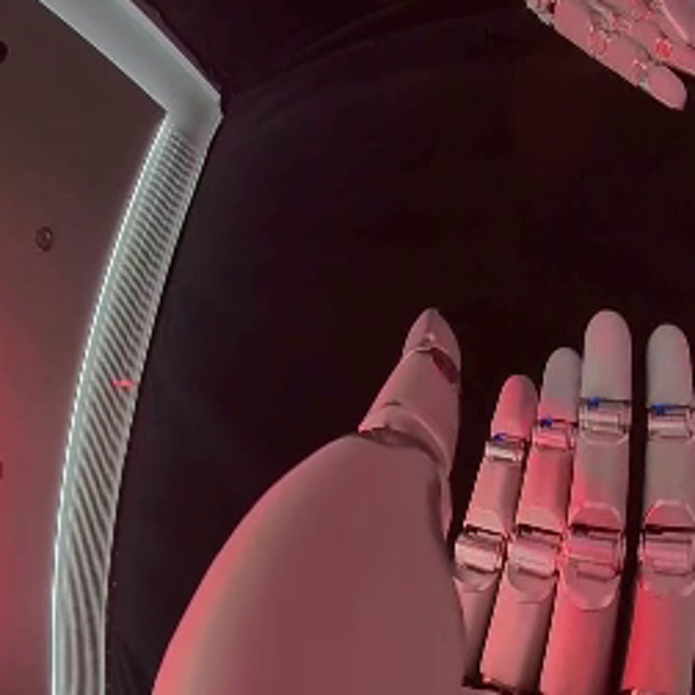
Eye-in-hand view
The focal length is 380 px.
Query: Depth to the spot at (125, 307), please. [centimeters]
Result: 121.7 cm.
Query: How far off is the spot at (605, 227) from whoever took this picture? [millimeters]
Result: 471 mm.
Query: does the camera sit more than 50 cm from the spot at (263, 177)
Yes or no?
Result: Yes.
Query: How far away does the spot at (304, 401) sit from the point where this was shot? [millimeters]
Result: 689 mm.
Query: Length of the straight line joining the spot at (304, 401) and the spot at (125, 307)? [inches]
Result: 35.2 in.
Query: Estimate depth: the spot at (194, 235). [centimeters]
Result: 127.4 cm.
